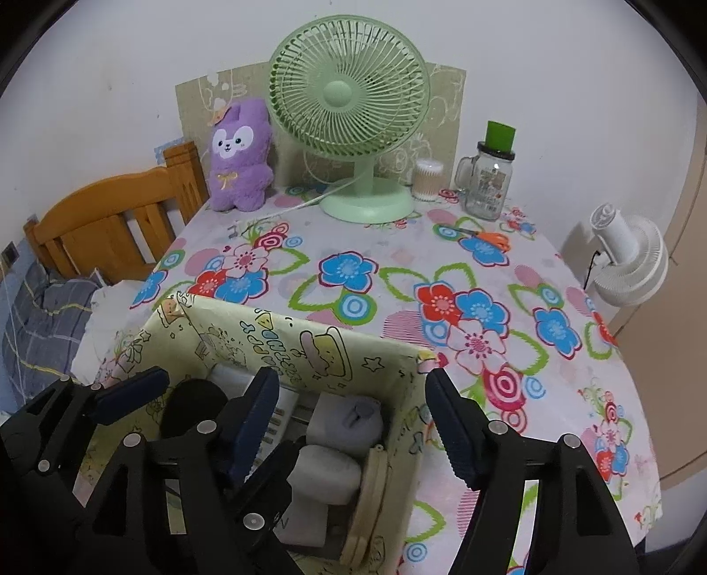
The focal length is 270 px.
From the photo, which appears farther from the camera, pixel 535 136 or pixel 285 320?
pixel 535 136

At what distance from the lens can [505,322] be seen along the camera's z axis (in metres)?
0.282

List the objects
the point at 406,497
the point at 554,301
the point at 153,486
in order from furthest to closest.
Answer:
the point at 554,301, the point at 406,497, the point at 153,486

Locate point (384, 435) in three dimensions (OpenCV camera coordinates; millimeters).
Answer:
(22, 88, 165)

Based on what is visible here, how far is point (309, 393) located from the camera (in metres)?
0.205

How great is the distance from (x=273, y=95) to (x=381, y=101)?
0.490 ft

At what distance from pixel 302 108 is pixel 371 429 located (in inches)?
13.85

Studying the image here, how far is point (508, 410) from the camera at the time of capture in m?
0.209

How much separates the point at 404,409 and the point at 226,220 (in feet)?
1.483

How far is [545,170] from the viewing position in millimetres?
483

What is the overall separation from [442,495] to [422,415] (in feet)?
0.360

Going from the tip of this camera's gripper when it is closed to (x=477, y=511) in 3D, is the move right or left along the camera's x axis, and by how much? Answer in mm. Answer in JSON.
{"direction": "right", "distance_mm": 28}

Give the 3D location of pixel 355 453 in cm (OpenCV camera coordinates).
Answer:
(0.3, 9.9, 16.0)

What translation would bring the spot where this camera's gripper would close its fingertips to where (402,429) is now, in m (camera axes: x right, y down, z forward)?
(0.026, 0.031, 0.004)

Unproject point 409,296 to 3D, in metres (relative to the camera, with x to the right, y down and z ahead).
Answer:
(0.068, -0.008, 0.312)

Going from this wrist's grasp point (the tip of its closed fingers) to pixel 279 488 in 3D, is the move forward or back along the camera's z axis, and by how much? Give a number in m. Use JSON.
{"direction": "back", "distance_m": 0.045}

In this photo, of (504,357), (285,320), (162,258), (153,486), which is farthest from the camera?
(162,258)

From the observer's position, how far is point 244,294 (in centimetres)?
31.5

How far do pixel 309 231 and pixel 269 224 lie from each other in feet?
0.257

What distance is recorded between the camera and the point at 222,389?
0.218m

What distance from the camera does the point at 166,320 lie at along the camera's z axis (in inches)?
6.70

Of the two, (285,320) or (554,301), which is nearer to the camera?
(285,320)

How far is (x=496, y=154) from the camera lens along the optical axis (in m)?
0.357

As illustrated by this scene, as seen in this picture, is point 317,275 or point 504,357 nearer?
point 504,357

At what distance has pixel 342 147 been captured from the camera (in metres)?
0.321

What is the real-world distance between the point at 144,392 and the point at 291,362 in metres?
0.103

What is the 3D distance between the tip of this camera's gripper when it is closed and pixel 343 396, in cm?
7.2
